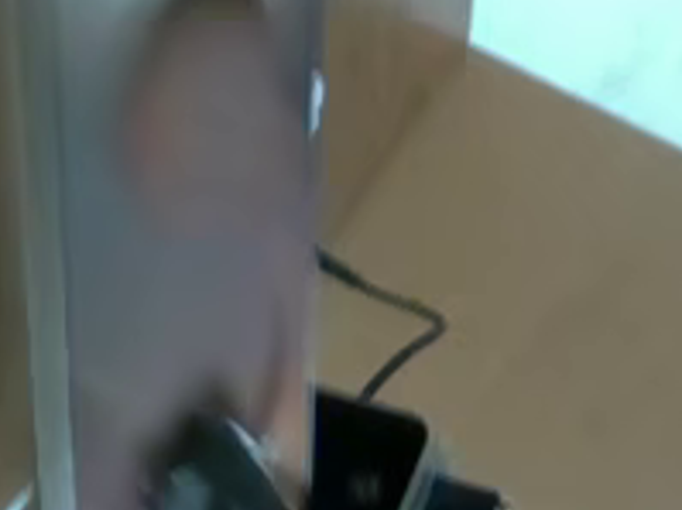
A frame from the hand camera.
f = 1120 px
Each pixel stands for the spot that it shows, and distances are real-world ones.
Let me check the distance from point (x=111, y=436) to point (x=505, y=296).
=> 30.5 inches
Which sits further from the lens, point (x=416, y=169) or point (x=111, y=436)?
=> Point (x=416, y=169)
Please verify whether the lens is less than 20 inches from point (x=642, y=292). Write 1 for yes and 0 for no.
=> 0
